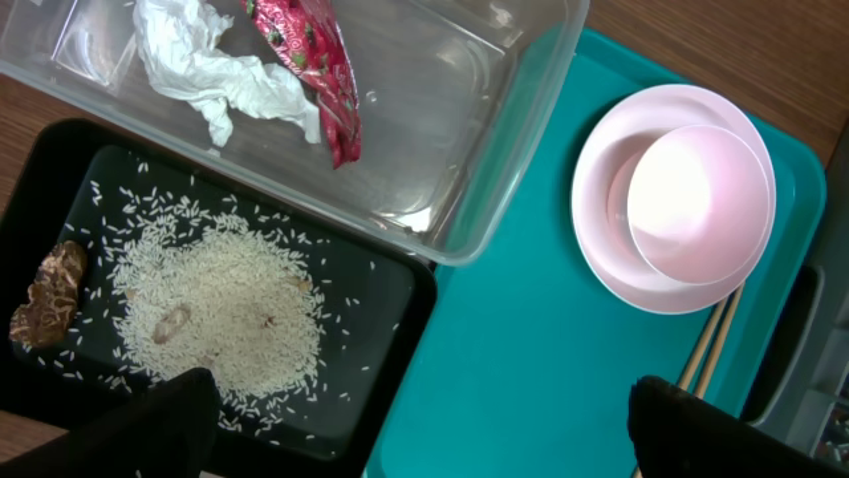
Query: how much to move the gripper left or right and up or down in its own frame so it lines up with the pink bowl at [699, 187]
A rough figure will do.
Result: right by 0.23m, then down by 0.05m
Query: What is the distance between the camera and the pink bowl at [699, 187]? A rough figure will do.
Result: 0.36m
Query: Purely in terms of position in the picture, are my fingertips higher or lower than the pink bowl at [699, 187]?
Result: lower
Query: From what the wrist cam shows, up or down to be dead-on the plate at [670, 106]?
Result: up
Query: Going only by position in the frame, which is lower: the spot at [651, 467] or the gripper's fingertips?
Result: the spot at [651, 467]
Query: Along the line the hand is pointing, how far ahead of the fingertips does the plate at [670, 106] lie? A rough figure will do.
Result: 0.29m
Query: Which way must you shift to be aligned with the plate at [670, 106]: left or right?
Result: right
